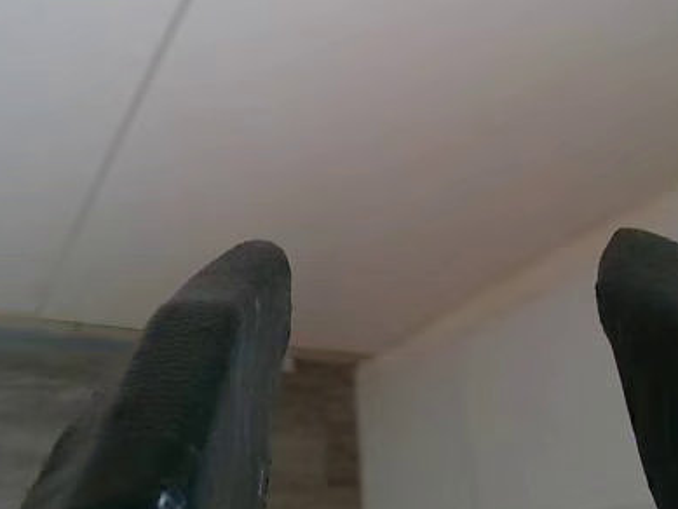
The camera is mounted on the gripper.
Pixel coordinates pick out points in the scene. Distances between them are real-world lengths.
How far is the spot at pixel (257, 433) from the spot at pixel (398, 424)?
My estimate is 79.9 cm.
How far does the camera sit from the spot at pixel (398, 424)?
85.0 cm, roughly.
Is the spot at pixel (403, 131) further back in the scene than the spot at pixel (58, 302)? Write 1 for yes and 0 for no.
0
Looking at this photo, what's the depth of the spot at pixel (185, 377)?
That's 6.4 cm.
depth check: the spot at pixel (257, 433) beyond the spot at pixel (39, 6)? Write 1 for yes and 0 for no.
0
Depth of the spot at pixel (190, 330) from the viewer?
That's 7.0 cm.
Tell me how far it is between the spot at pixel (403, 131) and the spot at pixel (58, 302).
Straight line: 45.5 cm.
